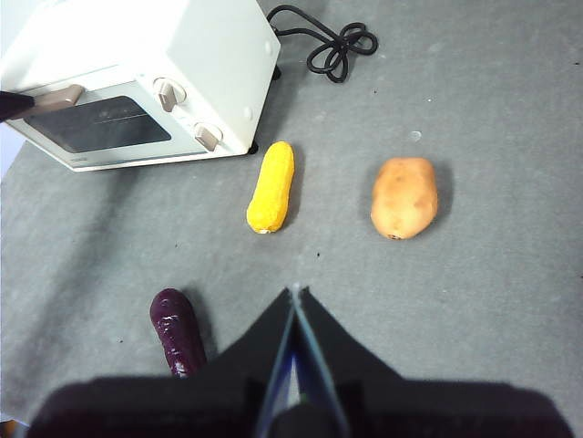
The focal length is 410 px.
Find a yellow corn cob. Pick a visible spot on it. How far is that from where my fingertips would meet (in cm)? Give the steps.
Where the fingertips would meet: at (298, 296), depth ~ 13.4 cm
Yellow corn cob: at (271, 187), depth ~ 49.1 cm
Forward = object depth - fingertip depth = 49.1 - 13.4 = 35.7 cm
Right of the fingertips ~ -3.3 cm
Down from the fingertips ~ -6.2 cm
Distance = sqrt(forward**2 + right**2 + down**2) = sqrt(35.7**2 + (-3.3)**2 + (-6.2)**2) = 36.4 cm
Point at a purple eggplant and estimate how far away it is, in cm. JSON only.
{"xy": [176, 330], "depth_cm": 45.0}
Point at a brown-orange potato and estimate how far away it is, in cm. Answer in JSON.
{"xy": [404, 196], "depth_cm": 39.2}
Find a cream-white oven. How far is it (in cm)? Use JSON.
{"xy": [155, 73], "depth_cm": 44.3}
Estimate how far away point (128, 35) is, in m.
0.451
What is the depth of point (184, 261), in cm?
54.3
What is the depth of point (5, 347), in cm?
60.7
